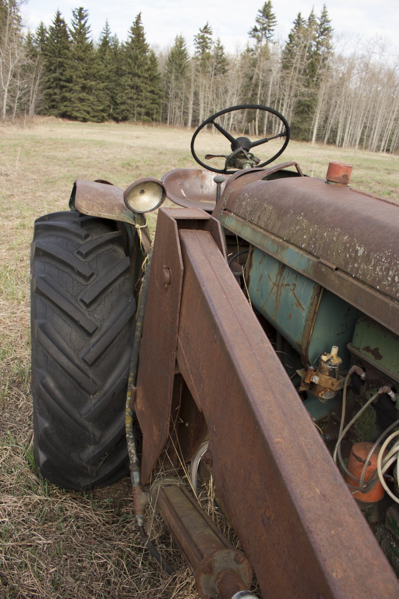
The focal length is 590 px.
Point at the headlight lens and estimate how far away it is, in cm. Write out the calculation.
Location: (145, 195)
Opposite edges: (125, 201), (164, 189)
Size in the image = sqrt((164 - 125)^2 + (201 - 189)^2) = 41 px
True size ≈ 14.6 cm
Depth = focal length * true size / size in the image = 590 * 14.6 / 41 = 210.1 cm
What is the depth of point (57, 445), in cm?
193.6
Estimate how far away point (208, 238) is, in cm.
166.1
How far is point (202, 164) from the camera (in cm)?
306.0
